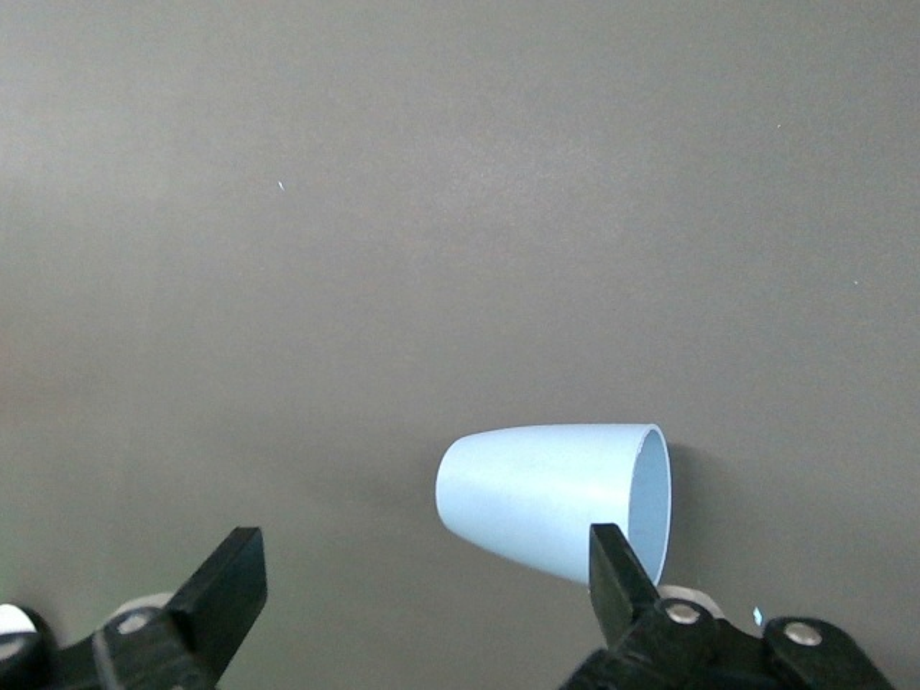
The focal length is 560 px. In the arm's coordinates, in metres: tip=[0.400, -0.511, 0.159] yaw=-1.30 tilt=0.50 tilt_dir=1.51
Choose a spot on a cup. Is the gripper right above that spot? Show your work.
Cup: at (522, 492)
Where the gripper would land: (543, 501)
Offset right in the picture ~ -0.011 m
Offset up in the picture ~ 0.003 m
Picture right, in the arm's axes = (cos(yaw), sin(yaw)) = (cos(-1.30), sin(-1.30)) = (0.267, -0.964)
Picture up, in the arm's axes = (-sin(yaw), cos(yaw)) = (0.964, 0.267)
Move = offset right * picture right + offset up * picture up = -0.011 * (0.267, -0.964) + 0.003 * (0.964, 0.267) = (0.000, 0.011) m
Goal = tip + move = (0.400, -0.511) + (0.000, 0.011) = (0.400, -0.500) m
Length of the move = sqrt(0.000**2 + 0.011**2) = 0.011 m
Lined up (within 0.02 m)? 0.011 < 0.02, so yes
